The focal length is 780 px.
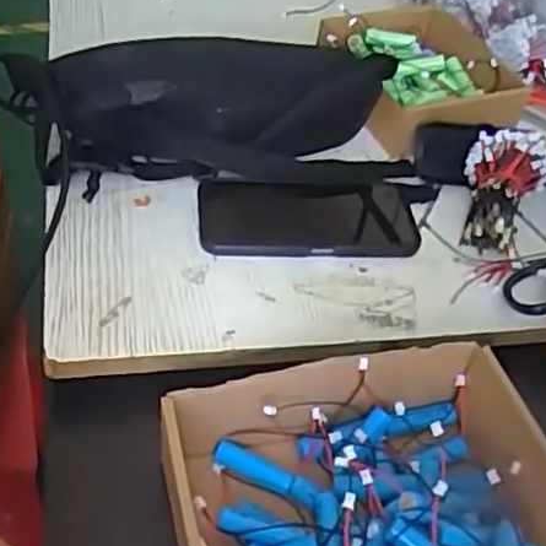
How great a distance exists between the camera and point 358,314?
1.809ft

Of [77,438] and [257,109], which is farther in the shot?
[257,109]

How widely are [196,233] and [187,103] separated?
0.107 metres

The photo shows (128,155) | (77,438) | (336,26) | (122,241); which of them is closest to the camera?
(77,438)

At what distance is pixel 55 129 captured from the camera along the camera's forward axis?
0.603m

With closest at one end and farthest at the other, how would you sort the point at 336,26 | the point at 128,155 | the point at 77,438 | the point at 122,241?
1. the point at 77,438
2. the point at 122,241
3. the point at 128,155
4. the point at 336,26

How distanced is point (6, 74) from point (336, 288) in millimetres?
300

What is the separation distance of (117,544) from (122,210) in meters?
0.243

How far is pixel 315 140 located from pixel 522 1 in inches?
11.79

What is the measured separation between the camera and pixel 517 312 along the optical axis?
556mm

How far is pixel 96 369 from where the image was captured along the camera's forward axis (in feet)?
1.642

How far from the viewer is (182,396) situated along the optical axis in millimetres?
450

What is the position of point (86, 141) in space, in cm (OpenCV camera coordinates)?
(-15.5, -10.9, 63.5)

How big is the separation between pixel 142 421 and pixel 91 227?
0.510 feet

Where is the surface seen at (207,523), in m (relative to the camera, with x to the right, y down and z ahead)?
(-0.037, 0.139, 0.443)

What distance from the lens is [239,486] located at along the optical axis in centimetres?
47.6

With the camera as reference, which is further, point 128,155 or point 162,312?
point 128,155

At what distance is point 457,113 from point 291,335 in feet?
0.879

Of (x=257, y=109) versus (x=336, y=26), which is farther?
(x=336, y=26)

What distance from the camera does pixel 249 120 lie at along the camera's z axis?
0.629m

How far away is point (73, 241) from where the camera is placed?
568 mm

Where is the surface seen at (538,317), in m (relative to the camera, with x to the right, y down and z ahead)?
(0.183, 0.030, 0.553)

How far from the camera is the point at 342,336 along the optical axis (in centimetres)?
53.2
